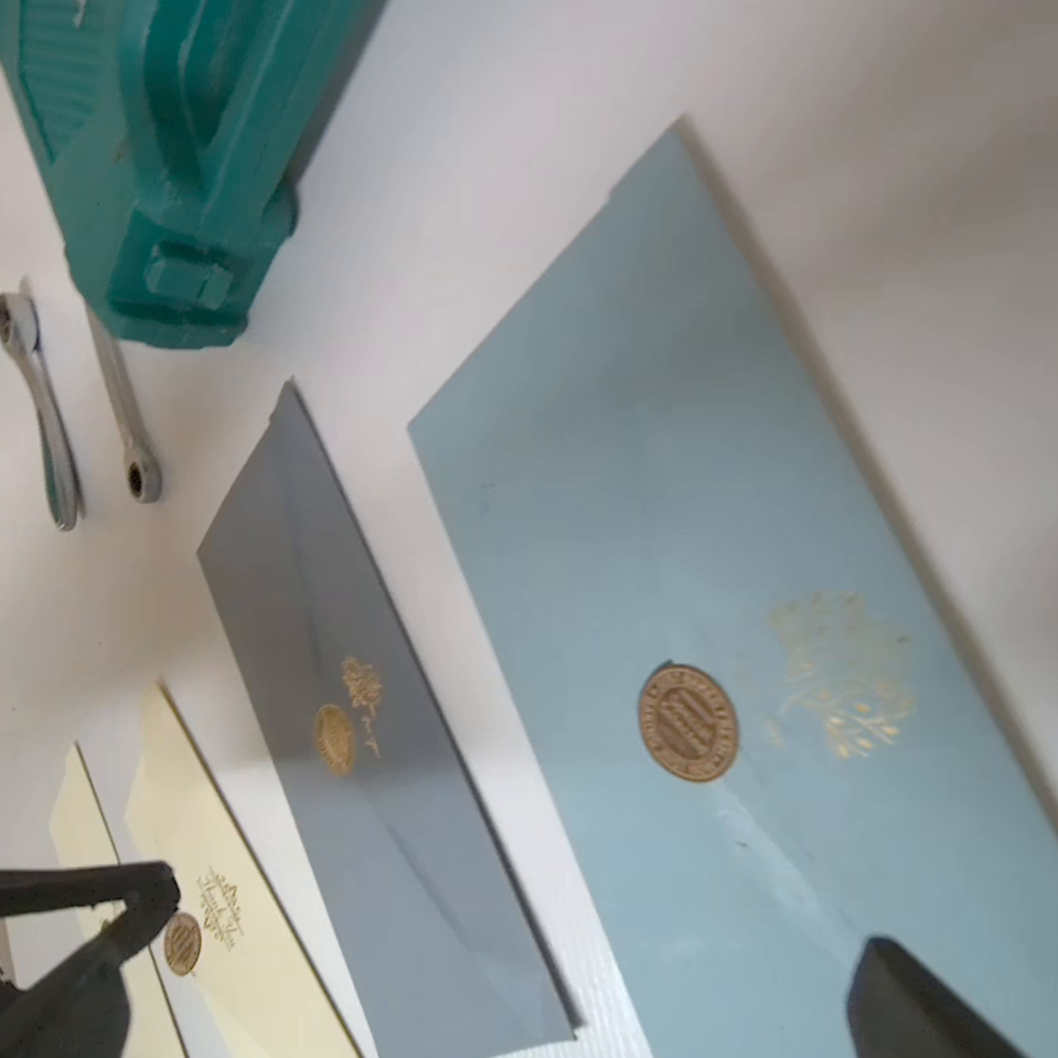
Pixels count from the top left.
Prompt: Would the left-right distance between the gold seal @ 331,726 and the round bronze seal @ 684,707 start shrinking if the gold seal @ 331,726 rolled toward the right of the picture?
Response: Yes.

Prompt: Which direction should the round bronze seal @ 684,707 be nudged, left or right, to bring it sideways toward the gold seal @ 331,726 in the picture?
Response: Left.

Prompt: Dragging both straight at the camera, does the gold seal @ 331,726 reach it before the round bronze seal @ 684,707?
Response: No.

